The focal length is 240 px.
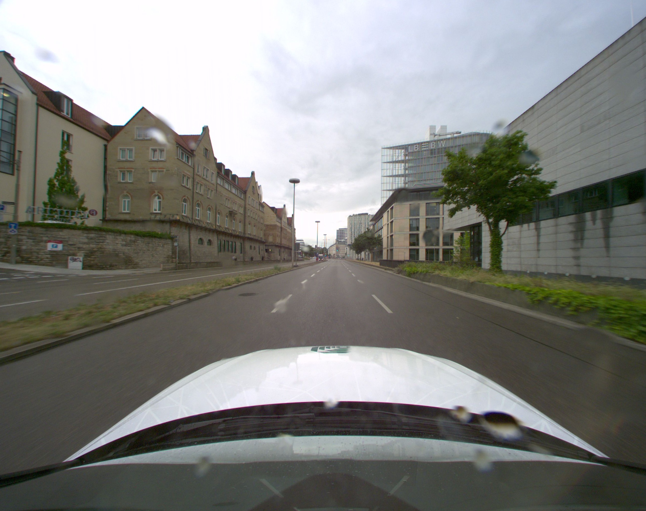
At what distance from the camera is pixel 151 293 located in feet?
28.2

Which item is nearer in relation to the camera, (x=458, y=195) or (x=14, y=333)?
(x=14, y=333)

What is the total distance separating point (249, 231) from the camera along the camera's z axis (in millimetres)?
57657

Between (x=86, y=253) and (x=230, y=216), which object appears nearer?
(x=86, y=253)

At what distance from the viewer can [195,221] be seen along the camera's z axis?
36379mm

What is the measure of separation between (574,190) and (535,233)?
3.46 metres

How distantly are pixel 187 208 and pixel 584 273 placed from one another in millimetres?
41075

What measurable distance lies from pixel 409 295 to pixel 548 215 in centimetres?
1595

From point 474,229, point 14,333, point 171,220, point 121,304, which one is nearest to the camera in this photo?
point 14,333

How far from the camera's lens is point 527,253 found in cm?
1806

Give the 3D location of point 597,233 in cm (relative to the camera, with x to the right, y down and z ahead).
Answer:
(1476, -111, 1325)

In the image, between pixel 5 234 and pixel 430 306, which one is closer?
pixel 430 306

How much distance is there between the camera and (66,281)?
1427cm

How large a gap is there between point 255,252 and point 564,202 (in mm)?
55921

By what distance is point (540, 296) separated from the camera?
6039 millimetres

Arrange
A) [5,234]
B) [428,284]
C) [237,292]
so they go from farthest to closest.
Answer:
[5,234]
[428,284]
[237,292]

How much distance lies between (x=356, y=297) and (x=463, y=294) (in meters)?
3.96

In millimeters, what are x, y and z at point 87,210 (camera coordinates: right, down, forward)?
(-24898, -4476, 25017)

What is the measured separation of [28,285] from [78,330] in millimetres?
13365

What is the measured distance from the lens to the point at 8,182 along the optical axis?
78.4 feet

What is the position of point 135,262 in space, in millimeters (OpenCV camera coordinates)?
(-20222, 846, 25409)

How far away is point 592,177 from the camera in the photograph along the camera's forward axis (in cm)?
1354

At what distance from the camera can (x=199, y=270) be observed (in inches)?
1159
